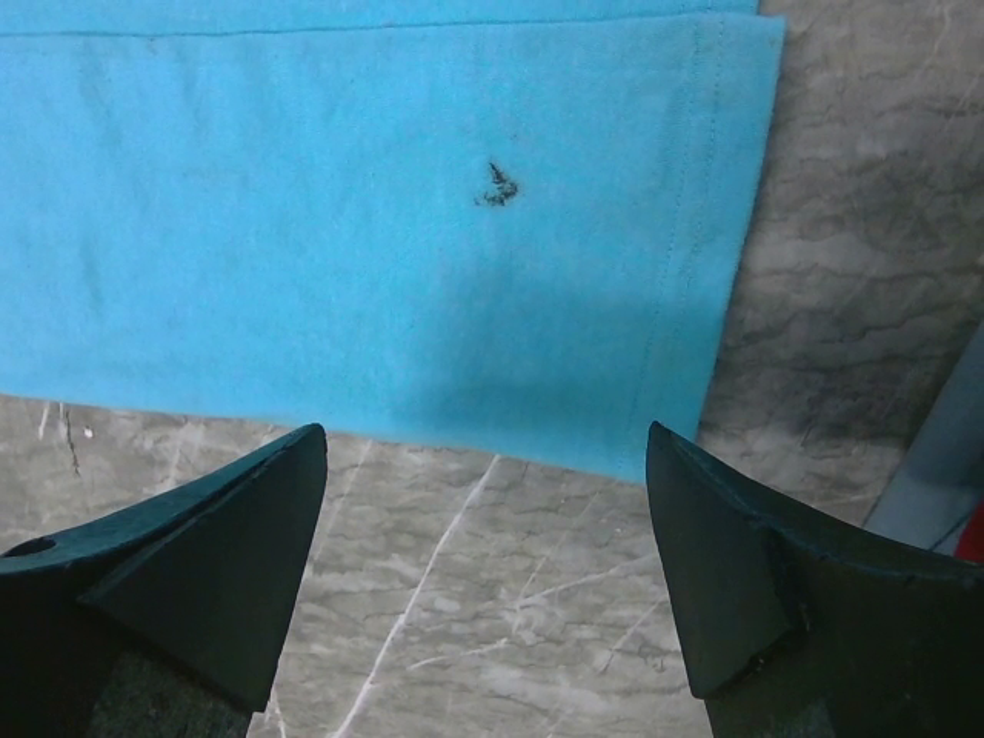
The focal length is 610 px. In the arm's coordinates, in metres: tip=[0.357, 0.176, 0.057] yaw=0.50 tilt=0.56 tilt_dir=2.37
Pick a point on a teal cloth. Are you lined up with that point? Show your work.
Teal cloth: at (452, 234)
Where the gripper would land: (514, 378)
Offset right in the image ≈ -0.018 m
Offset up in the image ≈ 0.044 m
Image right, in the arm's axes = (cos(yaw), sin(yaw)) = (cos(0.50), sin(0.50)) = (0.878, 0.479)
Image up, in the arm's axes = (-sin(yaw), cos(yaw)) = (-0.479, 0.878)
Move = offset right × image right + offset up × image up = -0.018 × (0.878, 0.479) + 0.044 × (-0.479, 0.878) = (-0.037, 0.030) m
Target = tip + move = (0.357, 0.176) + (-0.037, 0.030) = (0.320, 0.206) m
Distance to move = √((-0.037)² + 0.030²) = 0.048 m
Lined up (within 0.02 m)? 0.048 ≥ 0.02, so no
